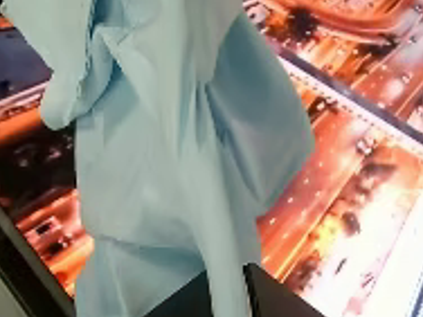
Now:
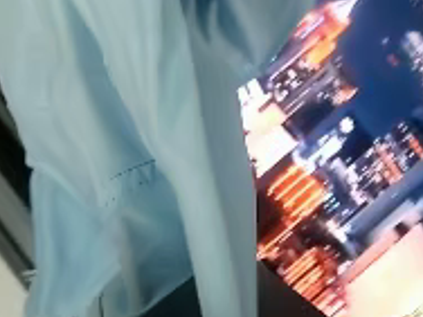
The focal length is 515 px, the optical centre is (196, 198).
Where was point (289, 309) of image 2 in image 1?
on the gripper
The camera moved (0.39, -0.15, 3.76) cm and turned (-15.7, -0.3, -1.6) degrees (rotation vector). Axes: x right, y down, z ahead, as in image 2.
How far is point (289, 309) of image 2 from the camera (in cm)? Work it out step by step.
Match in image 1: it moves with the camera, so can't triangulate
Depth ≈ 12.7 cm
